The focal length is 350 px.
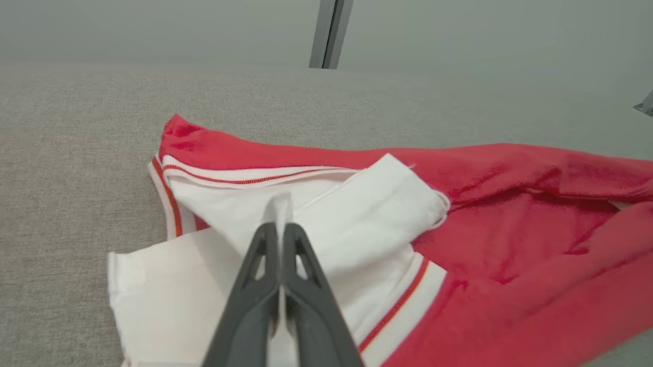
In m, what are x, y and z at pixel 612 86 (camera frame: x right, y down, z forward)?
(0.768, -0.262, 1.012)

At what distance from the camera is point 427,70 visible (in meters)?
0.800

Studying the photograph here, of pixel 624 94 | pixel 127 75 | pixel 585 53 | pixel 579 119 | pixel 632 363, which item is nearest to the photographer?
pixel 632 363

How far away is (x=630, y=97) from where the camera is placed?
1070 millimetres

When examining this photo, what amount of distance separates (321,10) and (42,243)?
1.984ft

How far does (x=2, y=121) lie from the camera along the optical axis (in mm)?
222

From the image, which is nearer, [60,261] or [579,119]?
[60,261]

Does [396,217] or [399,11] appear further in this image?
[399,11]

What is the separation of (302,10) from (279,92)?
37.5 centimetres

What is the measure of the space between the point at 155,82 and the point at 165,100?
46 millimetres

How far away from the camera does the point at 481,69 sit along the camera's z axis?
84.0cm

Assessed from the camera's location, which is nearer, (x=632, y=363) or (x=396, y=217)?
(x=396, y=217)

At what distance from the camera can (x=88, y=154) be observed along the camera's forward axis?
0.210 metres

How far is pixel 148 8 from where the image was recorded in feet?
1.749

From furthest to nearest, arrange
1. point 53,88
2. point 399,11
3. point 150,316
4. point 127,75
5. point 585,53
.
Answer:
point 585,53 > point 399,11 > point 127,75 > point 53,88 > point 150,316

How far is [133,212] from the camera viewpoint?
183 mm

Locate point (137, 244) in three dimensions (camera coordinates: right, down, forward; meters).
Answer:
(-0.095, 0.031, 0.169)

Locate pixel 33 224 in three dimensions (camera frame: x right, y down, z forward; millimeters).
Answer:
(-150, 21, 163)

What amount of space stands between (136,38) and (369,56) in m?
0.444

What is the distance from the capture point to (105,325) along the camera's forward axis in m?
0.138

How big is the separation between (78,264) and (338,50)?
64.7 cm

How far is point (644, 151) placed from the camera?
17.38 inches

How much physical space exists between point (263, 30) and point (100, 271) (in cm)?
56.5
